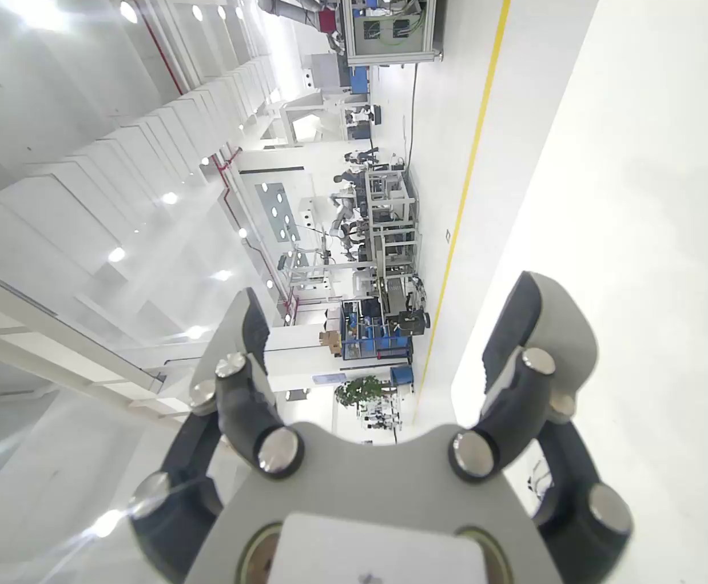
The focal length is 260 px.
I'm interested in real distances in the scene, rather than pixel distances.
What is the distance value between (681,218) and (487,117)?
6.410 feet

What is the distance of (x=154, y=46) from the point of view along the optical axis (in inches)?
260.44

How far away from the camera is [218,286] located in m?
8.17

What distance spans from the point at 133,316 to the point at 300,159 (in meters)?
6.03

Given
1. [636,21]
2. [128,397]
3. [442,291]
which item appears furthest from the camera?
[128,397]

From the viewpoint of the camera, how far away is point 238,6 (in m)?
7.10

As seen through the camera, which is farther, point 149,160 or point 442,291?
point 149,160

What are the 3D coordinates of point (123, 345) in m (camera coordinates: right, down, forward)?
(-4.644, 1.048, 5.834)

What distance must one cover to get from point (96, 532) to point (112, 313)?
12.633 feet

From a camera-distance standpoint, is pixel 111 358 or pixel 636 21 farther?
pixel 111 358

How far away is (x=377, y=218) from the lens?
4431mm

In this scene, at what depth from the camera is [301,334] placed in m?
6.80

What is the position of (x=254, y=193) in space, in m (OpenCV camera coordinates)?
(-3.342, -3.413, 8.824)

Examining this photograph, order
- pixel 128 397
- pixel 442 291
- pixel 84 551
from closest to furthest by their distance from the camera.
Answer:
pixel 442 291 < pixel 84 551 < pixel 128 397

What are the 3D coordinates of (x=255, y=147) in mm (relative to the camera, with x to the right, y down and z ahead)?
(-3211, -4828, 8435)

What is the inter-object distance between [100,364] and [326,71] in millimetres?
8987

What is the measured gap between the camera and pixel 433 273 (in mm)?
3509

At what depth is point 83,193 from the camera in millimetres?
4499

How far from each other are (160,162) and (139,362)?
14.622 feet

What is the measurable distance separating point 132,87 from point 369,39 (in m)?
7.06

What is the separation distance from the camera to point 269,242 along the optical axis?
963.0 cm

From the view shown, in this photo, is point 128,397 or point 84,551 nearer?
point 84,551

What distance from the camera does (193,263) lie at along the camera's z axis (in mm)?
7468
